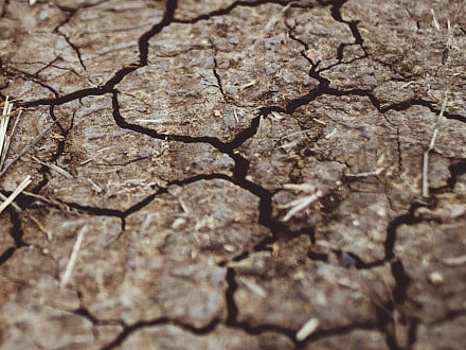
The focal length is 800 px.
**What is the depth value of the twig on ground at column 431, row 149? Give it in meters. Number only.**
0.403

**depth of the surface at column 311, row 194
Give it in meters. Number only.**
0.391

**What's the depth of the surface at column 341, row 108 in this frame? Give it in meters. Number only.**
0.423

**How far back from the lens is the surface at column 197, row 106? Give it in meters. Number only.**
0.429

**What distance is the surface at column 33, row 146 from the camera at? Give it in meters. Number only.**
0.416

